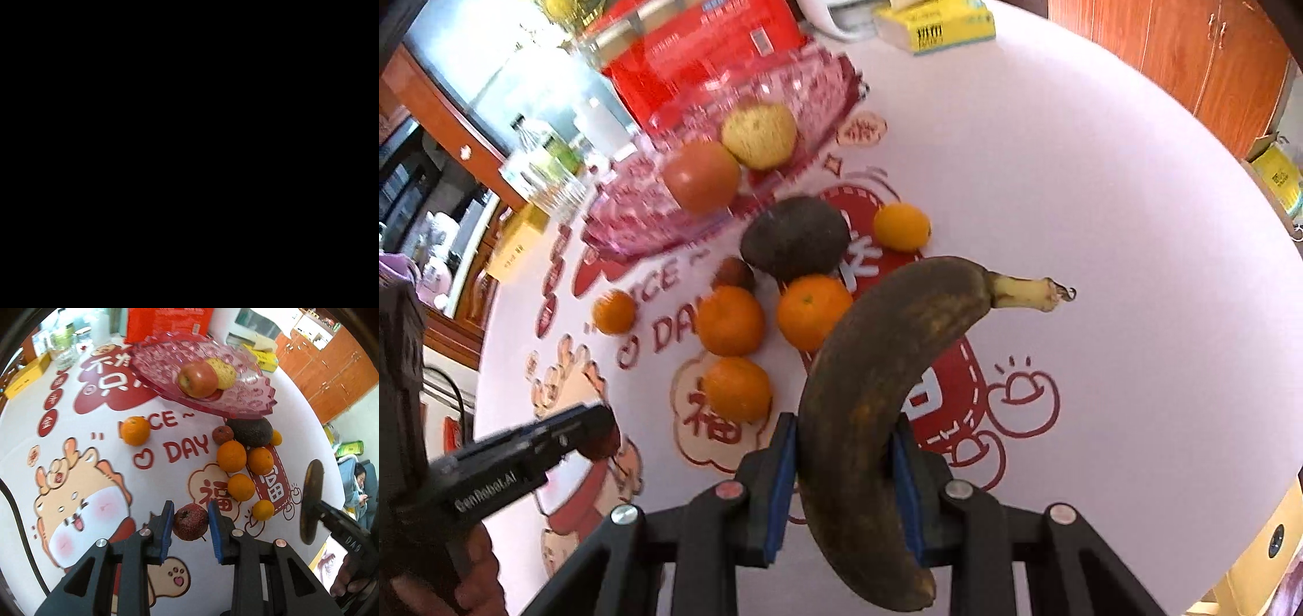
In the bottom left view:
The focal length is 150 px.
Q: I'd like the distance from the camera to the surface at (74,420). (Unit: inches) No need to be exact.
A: I'd estimate 7 inches.
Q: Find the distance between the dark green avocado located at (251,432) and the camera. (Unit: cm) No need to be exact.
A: I'd say 20 centimetres.
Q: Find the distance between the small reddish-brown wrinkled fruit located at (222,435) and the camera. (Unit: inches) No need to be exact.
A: About 8 inches.
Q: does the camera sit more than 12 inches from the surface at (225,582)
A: no
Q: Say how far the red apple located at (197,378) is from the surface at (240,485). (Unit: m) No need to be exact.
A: Looks like 0.17 metres.
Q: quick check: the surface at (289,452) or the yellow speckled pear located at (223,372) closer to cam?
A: The yellow speckled pear located at (223,372) is the nearer one.
